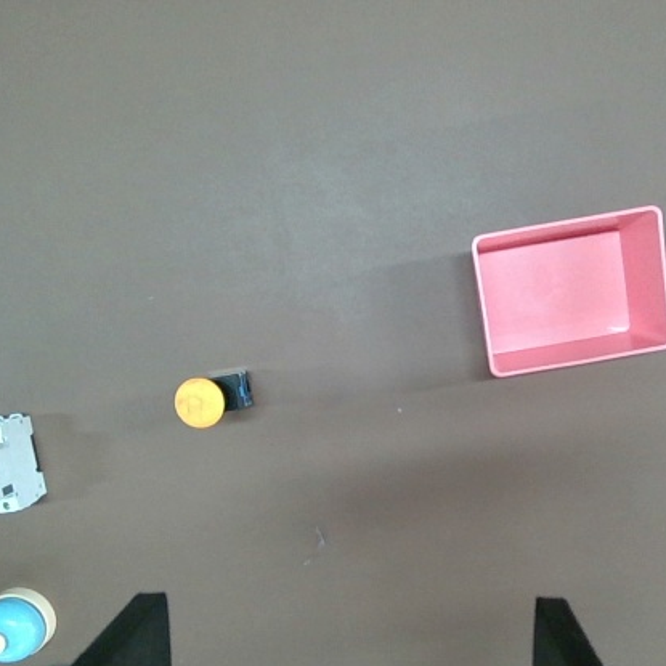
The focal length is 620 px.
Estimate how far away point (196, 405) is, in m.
0.468
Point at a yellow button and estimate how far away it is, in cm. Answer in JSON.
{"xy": [199, 405], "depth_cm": 46.8}
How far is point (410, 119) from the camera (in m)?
0.515
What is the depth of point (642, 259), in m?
0.498
